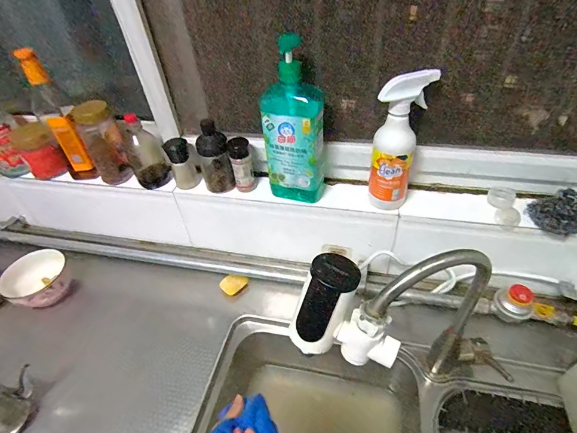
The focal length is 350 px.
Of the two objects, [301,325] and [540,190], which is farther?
[540,190]

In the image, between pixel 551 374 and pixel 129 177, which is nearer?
pixel 551 374

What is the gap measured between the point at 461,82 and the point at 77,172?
30.50 inches

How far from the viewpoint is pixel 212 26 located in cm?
62.1

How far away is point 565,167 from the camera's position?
1.815 feet

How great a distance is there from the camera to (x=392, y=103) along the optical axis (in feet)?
1.66

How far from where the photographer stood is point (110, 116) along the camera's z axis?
672 mm

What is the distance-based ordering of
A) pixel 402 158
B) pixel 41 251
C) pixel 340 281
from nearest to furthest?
1. pixel 340 281
2. pixel 402 158
3. pixel 41 251

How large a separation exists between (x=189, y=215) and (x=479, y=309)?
599 mm

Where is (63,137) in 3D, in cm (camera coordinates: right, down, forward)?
(-45.1, -15.9, 69.2)

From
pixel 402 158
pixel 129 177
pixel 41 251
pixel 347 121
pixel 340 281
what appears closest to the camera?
pixel 340 281

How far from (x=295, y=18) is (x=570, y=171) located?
506mm

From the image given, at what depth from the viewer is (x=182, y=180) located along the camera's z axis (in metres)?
0.70

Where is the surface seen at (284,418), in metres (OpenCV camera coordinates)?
(-0.008, 0.442, 0.754)

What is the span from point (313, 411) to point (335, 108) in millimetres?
634

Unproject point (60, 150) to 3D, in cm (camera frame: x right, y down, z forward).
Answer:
(-48.9, -14.1, 73.8)

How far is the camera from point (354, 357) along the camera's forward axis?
0.43 metres

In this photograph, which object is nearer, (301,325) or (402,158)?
(301,325)

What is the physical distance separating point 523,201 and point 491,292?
173 mm

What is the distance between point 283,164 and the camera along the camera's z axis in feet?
1.94

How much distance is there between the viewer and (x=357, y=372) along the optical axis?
2.460 ft

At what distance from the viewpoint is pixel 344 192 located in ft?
2.12

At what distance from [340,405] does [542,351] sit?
40.2 cm
